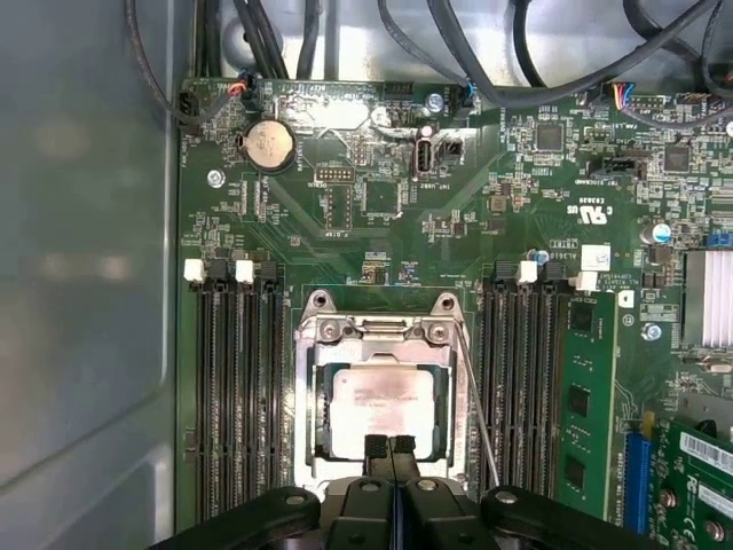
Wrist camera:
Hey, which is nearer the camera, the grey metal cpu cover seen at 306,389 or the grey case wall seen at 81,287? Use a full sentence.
Between the grey metal cpu cover seen at 306,389 and the grey case wall seen at 81,287, the one that comes first in depth is the grey case wall.
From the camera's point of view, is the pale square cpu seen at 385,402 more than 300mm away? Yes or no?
no
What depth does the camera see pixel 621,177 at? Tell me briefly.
Along the camera's viewing axis, pixel 621,177 is 201mm out.
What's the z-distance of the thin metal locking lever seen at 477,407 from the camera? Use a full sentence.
Measured from the camera, the thin metal locking lever seen at 477,407 is 199mm away.
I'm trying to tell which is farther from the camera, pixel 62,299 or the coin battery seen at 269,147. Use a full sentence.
Of pixel 62,299 and the coin battery seen at 269,147, the more remote from the camera is the coin battery seen at 269,147.
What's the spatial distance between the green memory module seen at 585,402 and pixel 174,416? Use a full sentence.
Going straight from the green memory module seen at 585,402 to pixel 174,416 covers 174mm.
